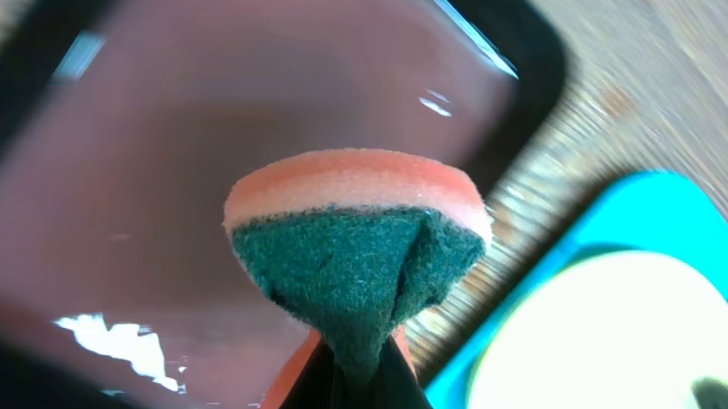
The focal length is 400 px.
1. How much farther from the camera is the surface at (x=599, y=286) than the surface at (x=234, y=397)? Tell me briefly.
1.5 in more distance.
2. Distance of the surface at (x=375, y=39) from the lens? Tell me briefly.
About 7.7 in from the camera.
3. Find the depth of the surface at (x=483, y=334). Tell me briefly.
Depth: 9.4 in.
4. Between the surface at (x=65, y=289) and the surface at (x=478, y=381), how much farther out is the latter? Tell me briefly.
Something like 2.3 in.
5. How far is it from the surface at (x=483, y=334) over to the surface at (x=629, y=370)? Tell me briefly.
4.3 in or so.
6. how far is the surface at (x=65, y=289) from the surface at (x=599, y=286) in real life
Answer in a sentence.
It's about 11.5 in.
